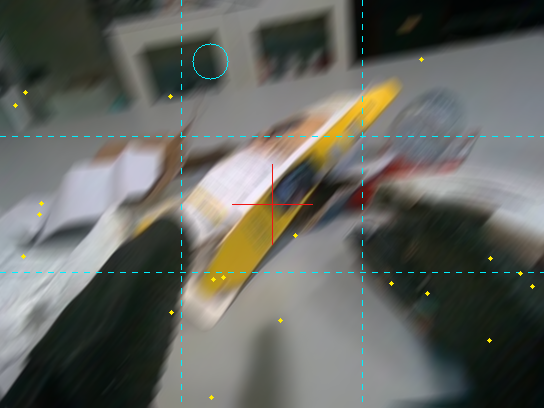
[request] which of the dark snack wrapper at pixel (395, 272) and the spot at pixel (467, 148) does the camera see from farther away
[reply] spot at pixel (467, 148)
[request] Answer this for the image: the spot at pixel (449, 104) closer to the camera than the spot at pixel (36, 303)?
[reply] No
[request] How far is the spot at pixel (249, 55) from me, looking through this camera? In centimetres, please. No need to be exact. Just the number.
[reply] 111
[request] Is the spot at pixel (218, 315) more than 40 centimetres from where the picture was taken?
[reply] No
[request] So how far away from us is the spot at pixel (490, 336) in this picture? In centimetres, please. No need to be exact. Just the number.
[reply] 7
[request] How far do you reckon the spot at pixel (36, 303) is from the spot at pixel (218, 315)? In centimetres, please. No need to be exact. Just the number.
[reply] 12
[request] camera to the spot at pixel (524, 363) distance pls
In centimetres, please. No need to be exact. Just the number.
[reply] 6
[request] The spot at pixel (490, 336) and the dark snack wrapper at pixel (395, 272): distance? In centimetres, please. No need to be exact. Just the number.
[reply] 11
